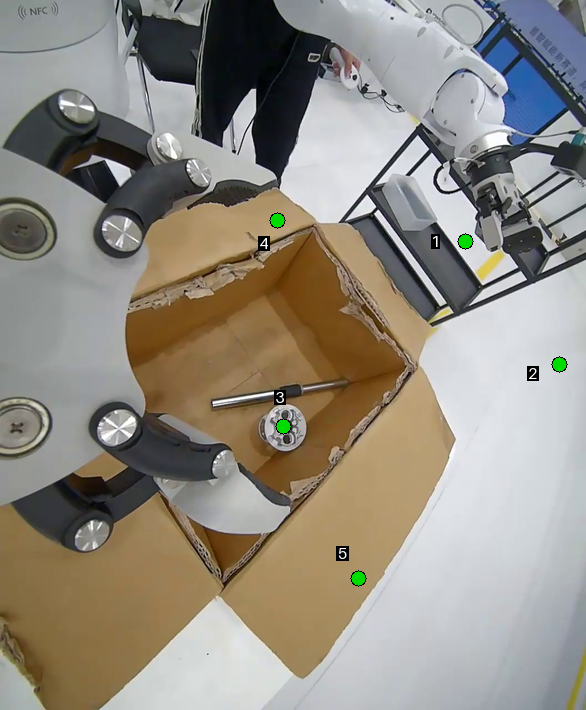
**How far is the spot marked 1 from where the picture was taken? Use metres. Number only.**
2.2

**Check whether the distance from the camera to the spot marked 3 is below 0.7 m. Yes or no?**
Yes.

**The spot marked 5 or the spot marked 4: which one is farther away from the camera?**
spot marked 4

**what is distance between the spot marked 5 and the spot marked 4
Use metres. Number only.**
0.4

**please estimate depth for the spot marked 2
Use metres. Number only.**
2.2

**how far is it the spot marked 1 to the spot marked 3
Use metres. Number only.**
2.5

